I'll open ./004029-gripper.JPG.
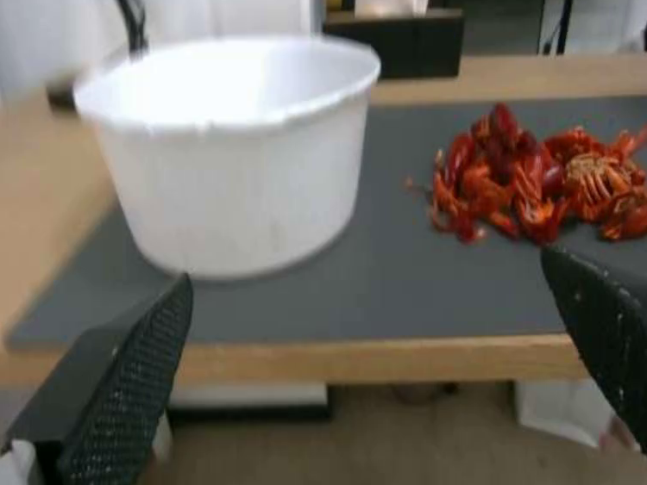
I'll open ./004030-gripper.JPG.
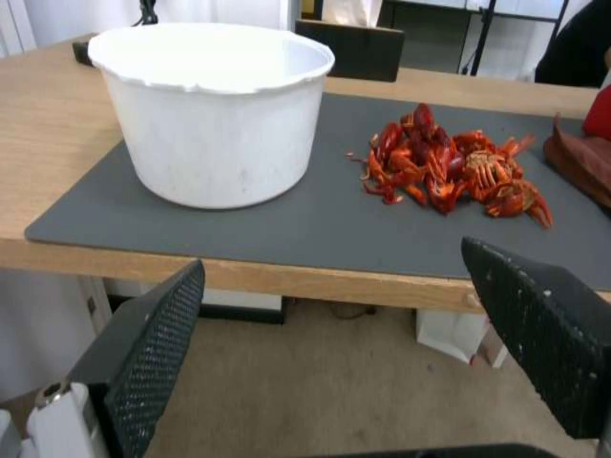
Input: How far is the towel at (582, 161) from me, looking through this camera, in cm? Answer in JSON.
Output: {"value_cm": 39.2}
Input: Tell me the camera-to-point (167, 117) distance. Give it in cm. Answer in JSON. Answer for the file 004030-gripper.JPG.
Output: {"value_cm": 22.5}
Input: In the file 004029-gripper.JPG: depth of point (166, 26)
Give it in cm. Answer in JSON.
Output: {"value_cm": 84.3}
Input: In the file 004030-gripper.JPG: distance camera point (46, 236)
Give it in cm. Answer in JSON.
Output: {"value_cm": 23.6}
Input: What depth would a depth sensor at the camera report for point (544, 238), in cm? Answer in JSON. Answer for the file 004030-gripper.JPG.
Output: {"value_cm": 31.6}
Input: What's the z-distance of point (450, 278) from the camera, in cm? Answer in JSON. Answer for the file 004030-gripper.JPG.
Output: {"value_cm": 25.2}
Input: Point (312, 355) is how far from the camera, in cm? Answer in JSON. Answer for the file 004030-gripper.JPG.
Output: {"value_cm": 104.0}
